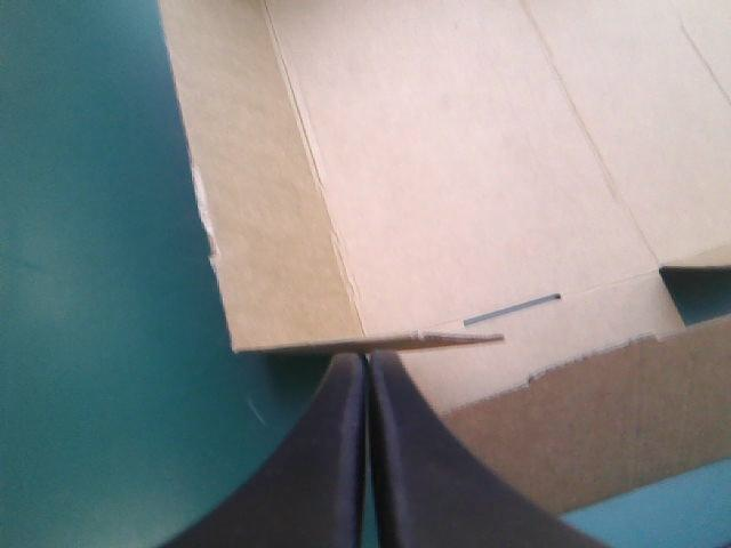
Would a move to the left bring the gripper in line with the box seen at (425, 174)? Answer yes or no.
No
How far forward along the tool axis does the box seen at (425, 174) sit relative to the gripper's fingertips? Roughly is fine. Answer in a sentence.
For the fingertips to be even with the box seen at (425, 174), the arm must advance 10 in.
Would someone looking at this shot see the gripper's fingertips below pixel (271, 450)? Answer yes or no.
No.
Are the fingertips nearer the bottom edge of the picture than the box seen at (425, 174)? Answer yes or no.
Yes.
